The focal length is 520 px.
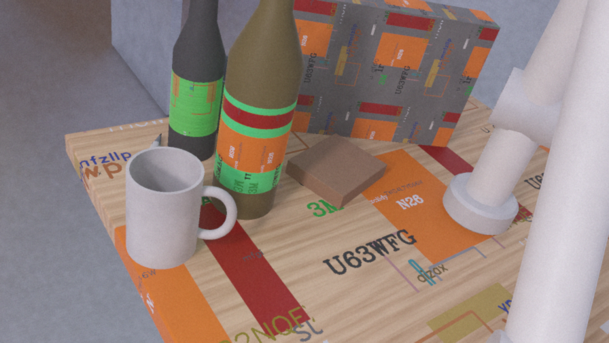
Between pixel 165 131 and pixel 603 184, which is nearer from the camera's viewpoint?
pixel 603 184

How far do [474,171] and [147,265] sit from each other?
1.346ft

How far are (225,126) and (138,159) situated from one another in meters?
0.09

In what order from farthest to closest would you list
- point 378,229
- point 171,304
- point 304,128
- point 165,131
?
point 304,128, point 165,131, point 378,229, point 171,304

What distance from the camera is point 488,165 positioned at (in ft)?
2.07

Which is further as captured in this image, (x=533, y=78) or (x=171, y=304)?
(x=533, y=78)

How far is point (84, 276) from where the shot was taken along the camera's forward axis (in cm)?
121.1

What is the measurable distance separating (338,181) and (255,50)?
23.0 cm

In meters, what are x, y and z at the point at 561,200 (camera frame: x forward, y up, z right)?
(0.392, -0.022, 0.195)

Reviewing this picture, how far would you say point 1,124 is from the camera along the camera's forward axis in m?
1.58

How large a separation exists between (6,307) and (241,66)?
938mm

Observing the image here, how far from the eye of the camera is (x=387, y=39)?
0.68 m

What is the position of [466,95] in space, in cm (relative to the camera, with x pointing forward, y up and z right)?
(75.7, 11.1, 23.7)

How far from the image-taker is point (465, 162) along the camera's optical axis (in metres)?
0.79

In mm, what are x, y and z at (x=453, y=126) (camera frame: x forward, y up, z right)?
(789, 69, 227)

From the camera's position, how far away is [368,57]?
2.290 ft

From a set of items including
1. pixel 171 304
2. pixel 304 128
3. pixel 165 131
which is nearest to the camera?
pixel 171 304

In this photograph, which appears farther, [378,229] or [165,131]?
[165,131]

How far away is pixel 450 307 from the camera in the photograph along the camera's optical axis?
0.55 m

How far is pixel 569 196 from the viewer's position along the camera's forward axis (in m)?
0.39

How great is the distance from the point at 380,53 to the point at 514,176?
23.5 cm

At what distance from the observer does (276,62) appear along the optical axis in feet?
1.57
